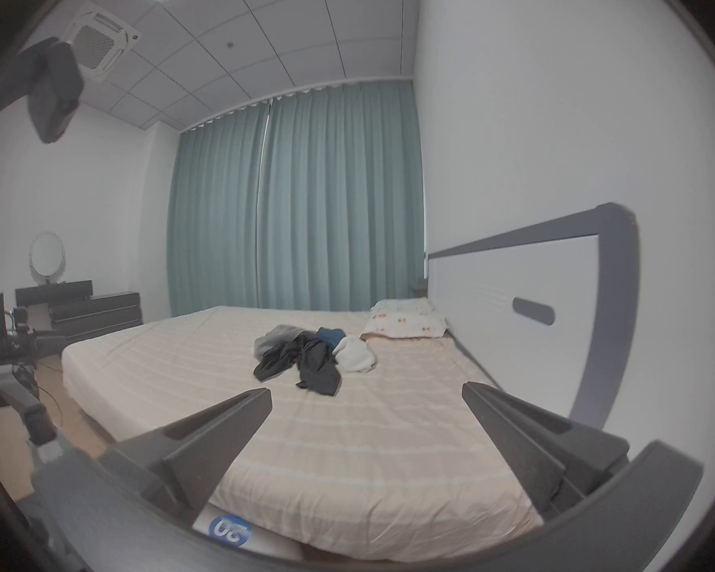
Given the point at (344,423) and the point at (313,175), return the one closer to the camera. Tell me briefly. It looks like the point at (344,423) is nearer.
Depth-wise, which is further back, the point at (475,152) or the point at (389,222)? Tell me briefly. The point at (389,222), I'd say.
Which has the larger distance to the camera, the point at (260,459) or the point at (466,193)? Tell me briefly. The farther one is the point at (466,193).
